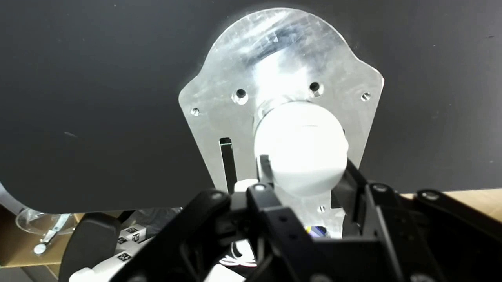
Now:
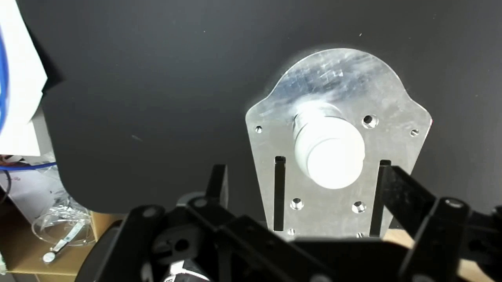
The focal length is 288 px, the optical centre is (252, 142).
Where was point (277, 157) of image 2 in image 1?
[221, 139]
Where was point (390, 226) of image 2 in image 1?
hidden
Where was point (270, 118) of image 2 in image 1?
[206, 98]
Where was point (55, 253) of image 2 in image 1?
[46, 244]
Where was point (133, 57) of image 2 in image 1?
[40, 44]
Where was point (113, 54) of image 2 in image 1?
[15, 43]
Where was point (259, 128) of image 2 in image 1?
[195, 110]
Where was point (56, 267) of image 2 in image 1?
[48, 257]
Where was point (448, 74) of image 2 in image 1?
[401, 24]
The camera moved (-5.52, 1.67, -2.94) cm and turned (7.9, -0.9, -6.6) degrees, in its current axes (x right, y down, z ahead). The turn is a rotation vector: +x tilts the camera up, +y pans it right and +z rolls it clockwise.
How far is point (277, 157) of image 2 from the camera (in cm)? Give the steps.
Same point in image 1: (221, 139)
Lens distortion: small
Without the rotation = (221, 139) rotated by (-7.9, 0.9, 6.6) degrees = (224, 175)
Parallax in x = 224 - 277 = -53 px
Pixels from centre = 224 - 252 = -28 px
Depth = (focal length × move right - pixels from centre × move ahead) / parallax = (288 × (-5.52) - (-28) × (-2.94)) / (-53) = (-1589.76 - 82.32) / (-53) = -1672.08 / (-53) = 31.5 cm
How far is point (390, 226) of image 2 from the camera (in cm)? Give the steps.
Same point in image 1: hidden, so can't triangulate
Depth ≈ 34.2 cm
